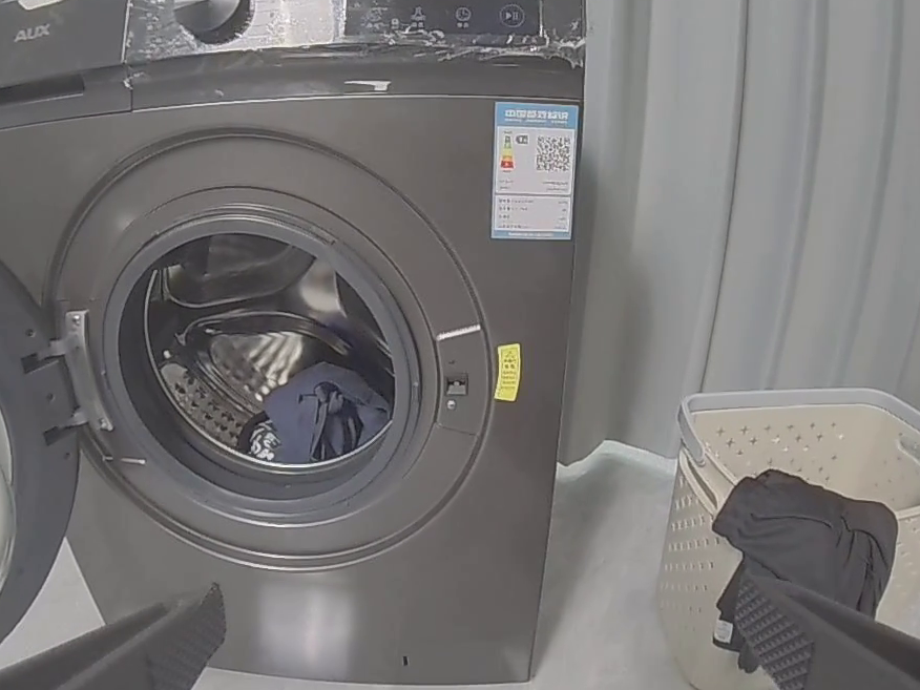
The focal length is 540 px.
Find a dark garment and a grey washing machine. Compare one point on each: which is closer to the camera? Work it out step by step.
Dark garment: at (326, 413), depth ≈ 65.0 cm
Grey washing machine: at (276, 188), depth ≈ 43.7 cm
Depths: 43.7 < 65.0
Answer: grey washing machine
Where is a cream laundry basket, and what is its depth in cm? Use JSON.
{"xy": [851, 440], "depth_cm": 74.1}
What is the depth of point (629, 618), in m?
0.76
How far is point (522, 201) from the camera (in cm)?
43.4
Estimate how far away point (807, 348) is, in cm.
111.2
